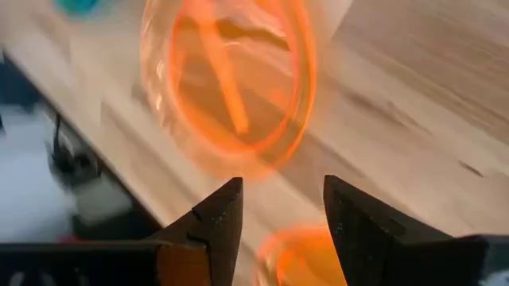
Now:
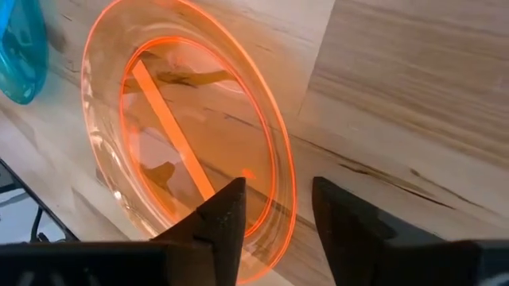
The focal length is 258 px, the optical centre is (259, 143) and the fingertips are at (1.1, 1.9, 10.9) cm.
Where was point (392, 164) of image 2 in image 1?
[377, 96]
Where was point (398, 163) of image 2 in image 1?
[382, 96]
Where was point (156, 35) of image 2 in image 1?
out of view
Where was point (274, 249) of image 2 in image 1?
[280, 154]
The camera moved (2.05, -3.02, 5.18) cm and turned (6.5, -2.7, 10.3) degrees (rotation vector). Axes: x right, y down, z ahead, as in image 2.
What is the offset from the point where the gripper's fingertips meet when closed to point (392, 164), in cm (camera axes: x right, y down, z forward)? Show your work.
Same point in image 1: (377, 96)
Lens distortion: small
Without the rotation = (377, 96) rotated by (-6.5, 2.7, -10.3) degrees = (382, 104)
Disparity in y = 104 − 164 = -60 px
Pixels from centre = 104 − 143 = -39 px
Depth = (focal length × move down − pixels from centre × move ahead) / disparity = (258 × (-3.02) − (-39) × 5.18) / (-60) = (-779.16 − (-202.02)) / (-60) = -577.14 / (-60) = 9.6 cm
Right of the camera = (x − centre x) × depth / focal length = (392 − 259) × 9.6 / 258 = 4.9 cm
Down from the camera = (y − centre y) × depth / focal length = (164 − 143) × 9.6 / 258 = 0.8 cm
From the fingertips = (right, down, depth) − fingertips = (4.9, 0.8, 9.6) − (1.1, 1.9, 10.9) = (3.8, -1.1, -1.3) cm
If I closed now, would that point be between the fingertips? maybe
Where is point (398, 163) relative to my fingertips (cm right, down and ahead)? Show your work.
Same point in image 1: (382, 96)
Lens distortion: small
Without the rotation = (382, 96) rotated by (-6.5, 2.7, -10.3) degrees = (387, 103)
Disparity in y = 103 − 163 = -60 px
Pixels from centre = 103 − 143 = -40 px
Depth = (focal length × move down − pixels from centre × move ahead) / disparity = (258 × (-3.02) − (-40) × 5.18) / (-60) = (-779.16 − (-207.2)) / (-60) = -571.96 / (-60) = 9.5 cm
Right of the camera = (x − centre x) × depth / focal length = (398 − 259) × 9.5 / 258 = 5.1 cm
Down from the camera = (y − centre y) × depth / focal length = (163 − 143) × 9.5 / 258 = 0.7 cm
From the fingertips = (right, down, depth) − fingertips = (5.1, 0.7, 9.5) − (1.1, 1.9, 10.9) = (4.0, -1.2, -1.4) cm
If I closed now, would that point be between the fingertips? maybe
